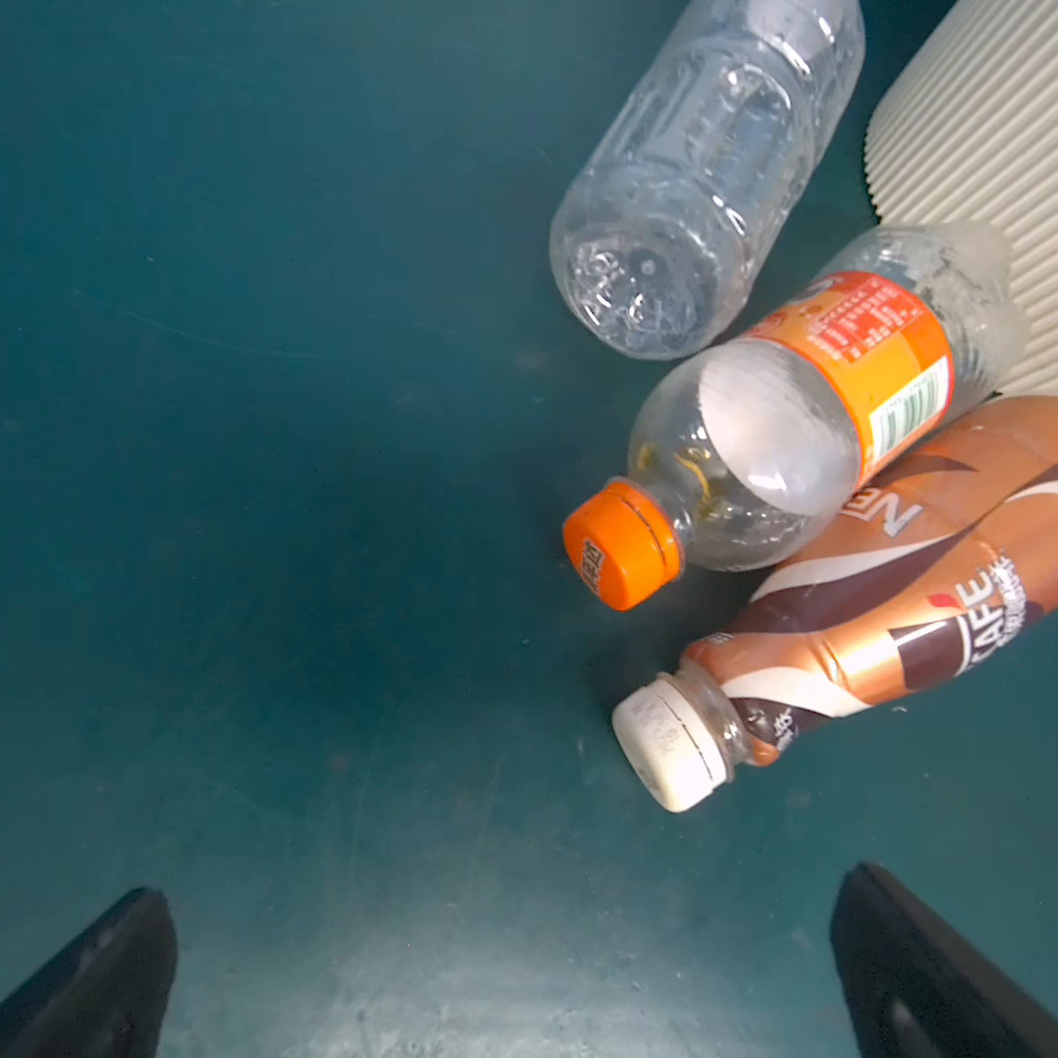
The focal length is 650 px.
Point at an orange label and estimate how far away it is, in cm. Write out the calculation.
Location: (865, 331)
Opposite edges: (815, 292), (923, 433)
Span in the image = sqrt((923 - 815)**2 + (433 - 292)**2) = 178 px
True span ~ 4.8 cm
Distance = focal length * true span / span in the image = 650 * 4.8 / 178 = 17.5 cm
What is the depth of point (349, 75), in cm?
22.6
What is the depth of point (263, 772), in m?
0.18
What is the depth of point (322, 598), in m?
0.19
